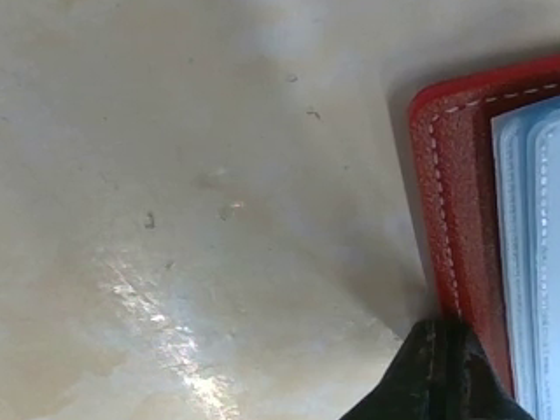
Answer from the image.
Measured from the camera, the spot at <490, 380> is 11 cm away.
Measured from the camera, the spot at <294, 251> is 13 cm away.
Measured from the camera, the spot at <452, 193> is 12 cm away.
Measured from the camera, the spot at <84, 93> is 11 cm away.
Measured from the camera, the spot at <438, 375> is 11 cm away.
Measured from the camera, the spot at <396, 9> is 10 cm away.
